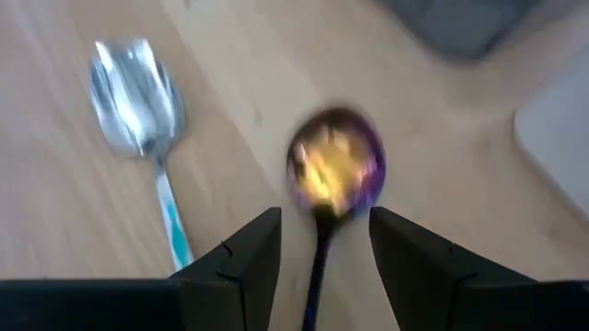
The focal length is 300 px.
Do you think the iridescent spoon at (336, 175) or the point at (171, 18) is closer to the camera? The iridescent spoon at (336, 175)
Do you think the point at (387, 262) or the point at (346, 241) is closer to the camera? The point at (387, 262)
Do you think the point at (474, 188) or the point at (323, 312) is closer to the camera? The point at (323, 312)
From the teal handle at (174, 221), how far is the iridescent spoon at (336, 175)? Around 6.8 cm
Work out how far the teal handle at (174, 221) is from the camera's viewpoint. Around 11.9 cm
Give me the range from the camera to the point at (317, 109). Around 14.8 cm
How far does the point at (159, 144) lie from the point of view of this shot? Around 13.1 cm
Roughly how far is the point at (171, 18) from the point at (323, 312) in the actual scene? Around 16.8 cm
